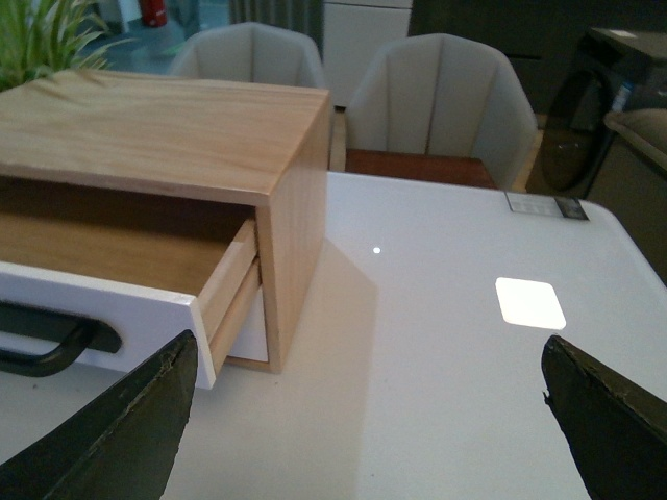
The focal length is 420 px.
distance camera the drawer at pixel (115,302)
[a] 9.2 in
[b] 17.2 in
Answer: a
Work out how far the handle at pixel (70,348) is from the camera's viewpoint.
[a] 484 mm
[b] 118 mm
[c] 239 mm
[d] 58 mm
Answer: c
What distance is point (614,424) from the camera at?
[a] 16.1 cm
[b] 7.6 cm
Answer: b
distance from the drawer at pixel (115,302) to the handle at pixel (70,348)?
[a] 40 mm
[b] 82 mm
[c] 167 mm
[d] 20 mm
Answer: a
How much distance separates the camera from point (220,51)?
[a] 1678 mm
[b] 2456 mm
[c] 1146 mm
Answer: c
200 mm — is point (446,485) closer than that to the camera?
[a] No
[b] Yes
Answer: a
